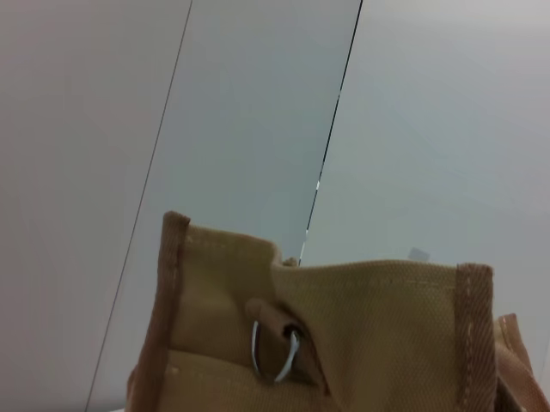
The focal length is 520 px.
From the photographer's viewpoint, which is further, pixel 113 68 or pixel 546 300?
pixel 546 300

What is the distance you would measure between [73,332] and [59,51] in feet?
0.90

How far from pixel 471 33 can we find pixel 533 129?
0.19 m

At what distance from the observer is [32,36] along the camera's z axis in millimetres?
419

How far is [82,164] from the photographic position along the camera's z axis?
1.625ft

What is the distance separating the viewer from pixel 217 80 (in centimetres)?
64.3

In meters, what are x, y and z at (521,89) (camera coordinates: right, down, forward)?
(0.381, -0.180, 0.800)

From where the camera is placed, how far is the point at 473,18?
2.768 feet

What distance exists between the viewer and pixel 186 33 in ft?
1.90

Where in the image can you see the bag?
[369,344]

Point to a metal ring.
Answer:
[273,352]

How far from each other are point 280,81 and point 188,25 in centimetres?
21.8

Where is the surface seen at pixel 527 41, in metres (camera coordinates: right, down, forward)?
(0.393, -0.254, 0.805)

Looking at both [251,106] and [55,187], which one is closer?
[55,187]

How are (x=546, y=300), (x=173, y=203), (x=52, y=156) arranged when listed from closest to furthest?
1. (x=52, y=156)
2. (x=173, y=203)
3. (x=546, y=300)

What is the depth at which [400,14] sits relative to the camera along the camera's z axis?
896 mm

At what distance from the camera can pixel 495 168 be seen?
31.47 inches

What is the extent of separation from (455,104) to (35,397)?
27.82 inches

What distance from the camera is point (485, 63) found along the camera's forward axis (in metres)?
0.83
